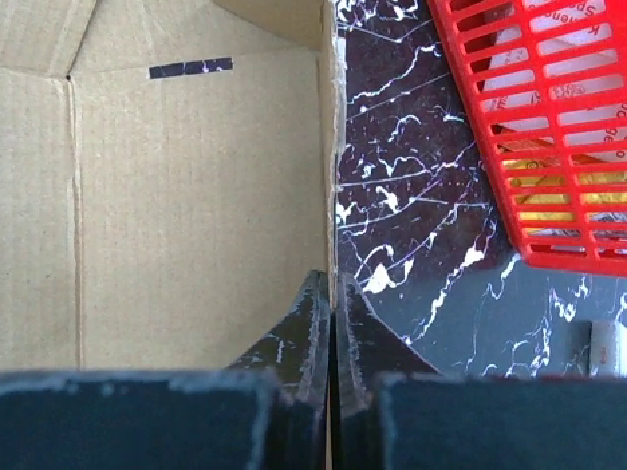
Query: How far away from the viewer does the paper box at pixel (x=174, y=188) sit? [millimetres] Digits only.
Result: 181
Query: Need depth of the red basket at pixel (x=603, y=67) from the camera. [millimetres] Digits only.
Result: 291
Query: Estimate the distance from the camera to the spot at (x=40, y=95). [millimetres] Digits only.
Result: 180
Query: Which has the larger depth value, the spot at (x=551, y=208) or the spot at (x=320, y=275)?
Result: spot at (x=551, y=208)
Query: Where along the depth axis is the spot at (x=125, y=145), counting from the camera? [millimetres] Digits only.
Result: 186
